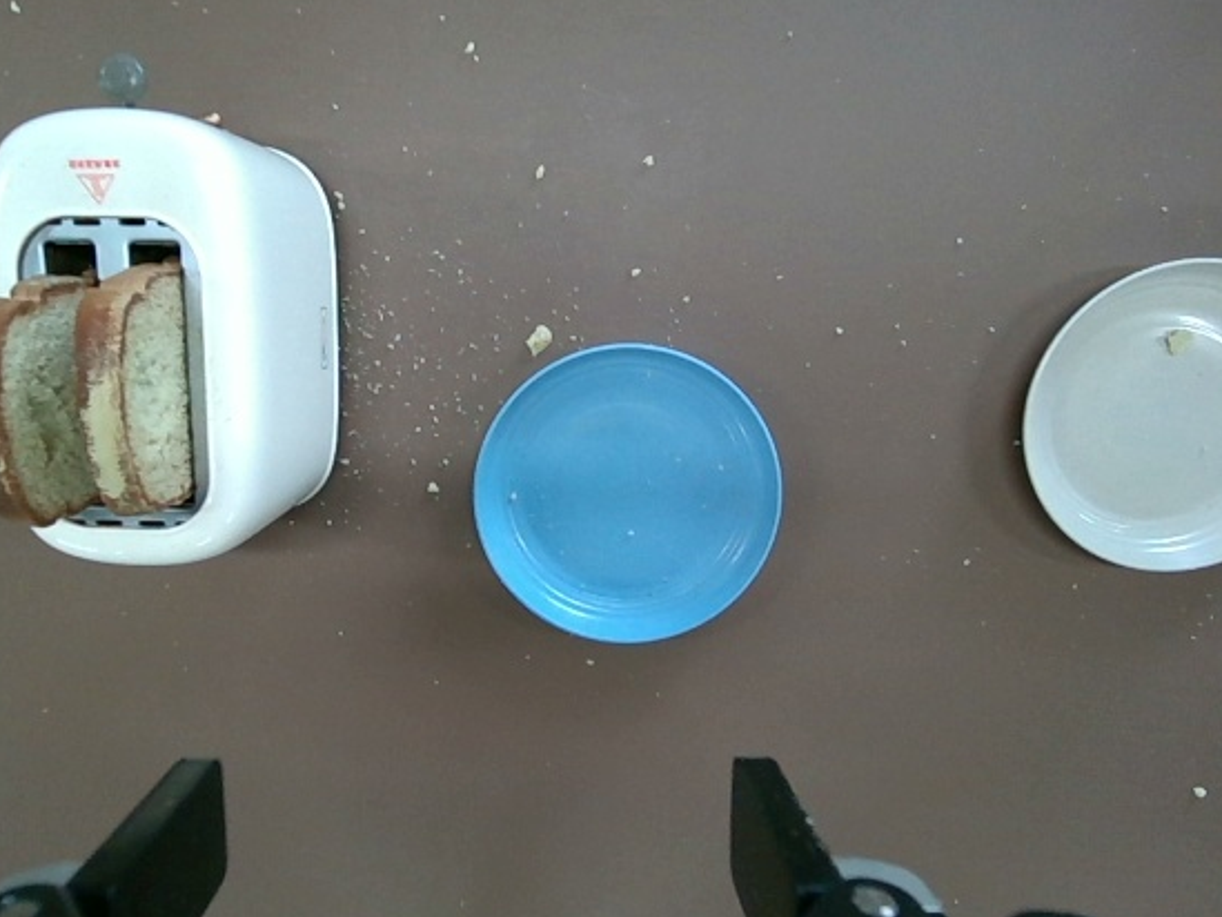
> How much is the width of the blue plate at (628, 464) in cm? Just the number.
19.6
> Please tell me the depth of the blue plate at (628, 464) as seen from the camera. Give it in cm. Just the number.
56.8
